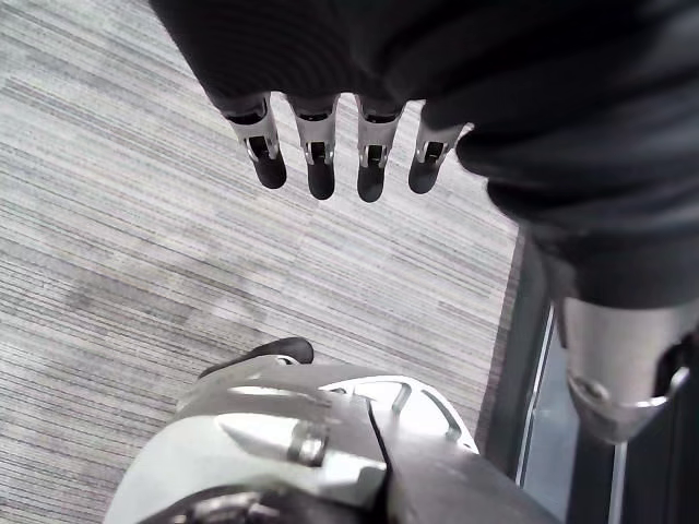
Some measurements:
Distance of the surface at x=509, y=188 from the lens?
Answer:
71 millimeters
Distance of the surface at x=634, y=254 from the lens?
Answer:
63 millimeters
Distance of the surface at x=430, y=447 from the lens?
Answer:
131 millimeters
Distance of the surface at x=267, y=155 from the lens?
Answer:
146 millimeters
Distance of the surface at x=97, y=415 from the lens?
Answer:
480 millimeters
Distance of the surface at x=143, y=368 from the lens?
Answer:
506 millimeters
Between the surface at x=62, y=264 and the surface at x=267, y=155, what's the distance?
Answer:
536 millimeters
